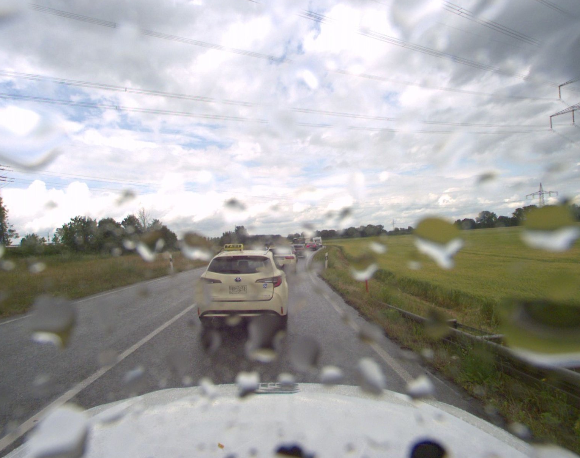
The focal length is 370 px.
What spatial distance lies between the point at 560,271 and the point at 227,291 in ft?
65.4

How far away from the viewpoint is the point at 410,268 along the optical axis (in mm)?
24237

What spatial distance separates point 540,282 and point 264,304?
14.8 metres

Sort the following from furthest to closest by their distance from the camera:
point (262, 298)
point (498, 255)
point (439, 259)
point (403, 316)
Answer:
point (498, 255) > point (439, 259) > point (403, 316) > point (262, 298)

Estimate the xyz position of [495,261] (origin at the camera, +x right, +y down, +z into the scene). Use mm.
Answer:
(14451, 2349, 27296)

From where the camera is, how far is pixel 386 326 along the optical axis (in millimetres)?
6553

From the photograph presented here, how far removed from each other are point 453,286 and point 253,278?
35.3ft

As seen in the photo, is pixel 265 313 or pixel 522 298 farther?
pixel 522 298

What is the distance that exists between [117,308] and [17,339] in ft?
10.4

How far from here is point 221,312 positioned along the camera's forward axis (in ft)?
20.8

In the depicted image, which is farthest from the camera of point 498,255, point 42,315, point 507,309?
point 498,255

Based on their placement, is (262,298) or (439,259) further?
(439,259)

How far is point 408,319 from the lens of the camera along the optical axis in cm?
671

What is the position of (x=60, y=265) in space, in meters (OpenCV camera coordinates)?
(-25.90, 3.99, 39.32)

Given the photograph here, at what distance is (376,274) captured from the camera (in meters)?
24.7

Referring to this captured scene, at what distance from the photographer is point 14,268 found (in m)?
32.7

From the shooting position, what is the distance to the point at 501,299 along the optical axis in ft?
35.9

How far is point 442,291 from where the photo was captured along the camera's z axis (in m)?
14.1

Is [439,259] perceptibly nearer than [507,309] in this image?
No

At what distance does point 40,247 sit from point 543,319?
7988 cm

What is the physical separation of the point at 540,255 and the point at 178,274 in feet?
96.8

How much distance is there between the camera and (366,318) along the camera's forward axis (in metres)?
7.52

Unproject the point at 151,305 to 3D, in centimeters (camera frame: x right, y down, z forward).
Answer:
(-366, 198, 928)
